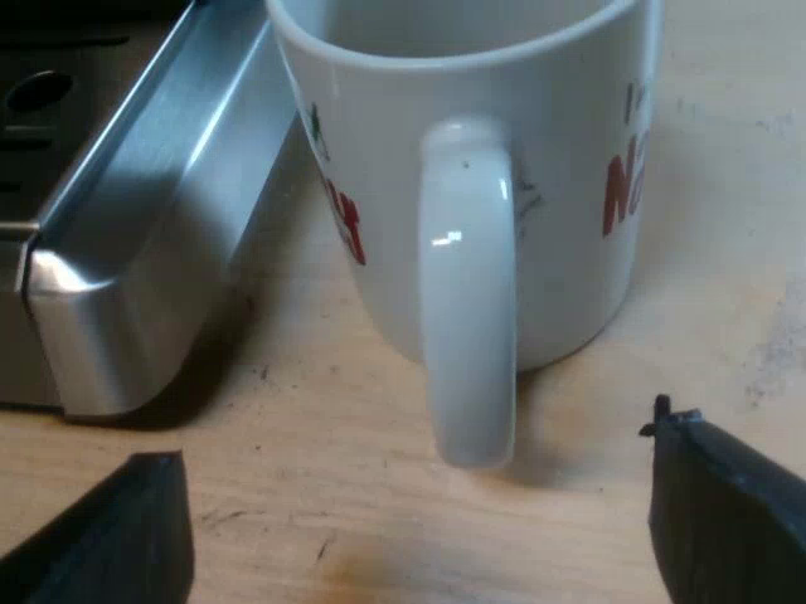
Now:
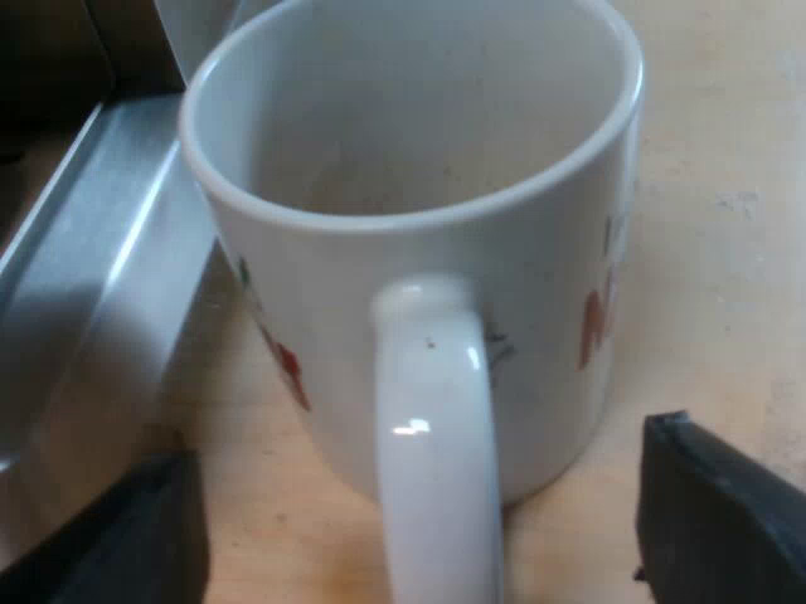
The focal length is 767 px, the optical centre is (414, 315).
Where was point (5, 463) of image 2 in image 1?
[108, 281]
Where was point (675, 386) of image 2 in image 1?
[696, 279]
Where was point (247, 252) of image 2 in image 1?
[318, 100]
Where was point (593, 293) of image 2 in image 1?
[616, 159]
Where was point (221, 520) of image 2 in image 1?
[281, 368]
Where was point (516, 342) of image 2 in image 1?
[545, 193]
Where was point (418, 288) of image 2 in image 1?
[460, 126]
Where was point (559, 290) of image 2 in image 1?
[584, 146]
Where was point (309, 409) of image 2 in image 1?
[363, 263]
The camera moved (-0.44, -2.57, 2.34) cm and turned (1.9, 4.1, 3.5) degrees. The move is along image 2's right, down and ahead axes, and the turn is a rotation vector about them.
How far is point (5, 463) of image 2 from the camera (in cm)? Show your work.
Same point in image 1: (108, 281)
Lens distortion: small
Corrected for the turn = (108, 281) rotated by (-1.9, -4.1, -3.5) degrees = (42, 327)
Disparity in y = 327 - 463 = -136 px
Pixels from centre = 327 - 315 = 12 px
Depth = (focal length * move down - pixels from centre * move ahead) / disparity = (767 * (-2.57) - 12 * 2.34) / (-136) = (-1971.19 - 28.08) / (-136) = -1999.27 / (-136) = 14.7 cm
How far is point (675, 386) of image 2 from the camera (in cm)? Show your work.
Same point in image 1: (696, 279)
Lens distortion: small
Corrected for the turn = (696, 279) rotated by (-1.9, -4.1, -3.5) degrees = (633, 290)
Disparity in y = 290 - 386 = -96 px
Pixels from centre = 290 - 315 = -25 px
Depth = (focal length * move down - pixels from centre * move ahead) / disparity = (767 * (-2.57) - (-25) * 2.34) / (-96) = (-1971.19 - (-58.5)) / (-96) = -1912.69 / (-96) = 19.9 cm
